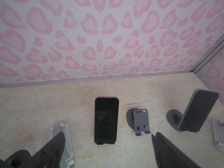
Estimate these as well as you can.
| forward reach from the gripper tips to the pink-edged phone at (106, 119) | 14.8 centimetres |
